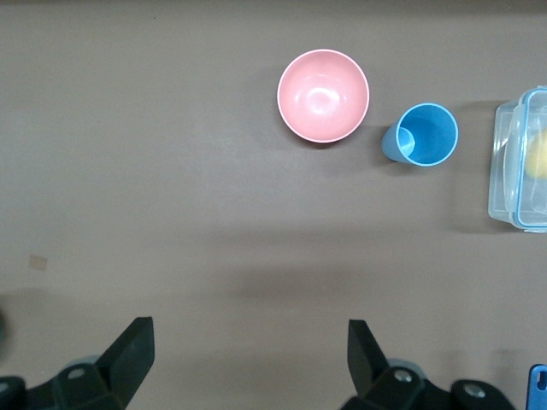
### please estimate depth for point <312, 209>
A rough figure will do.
I'd estimate 55 centimetres.

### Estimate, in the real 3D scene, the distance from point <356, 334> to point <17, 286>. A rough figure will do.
It's about 64 centimetres.

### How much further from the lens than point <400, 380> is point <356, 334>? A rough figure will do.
Depth difference is 3 centimetres.

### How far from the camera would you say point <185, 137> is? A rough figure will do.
Close to 54 centimetres.

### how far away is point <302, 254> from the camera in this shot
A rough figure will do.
Close to 56 centimetres.

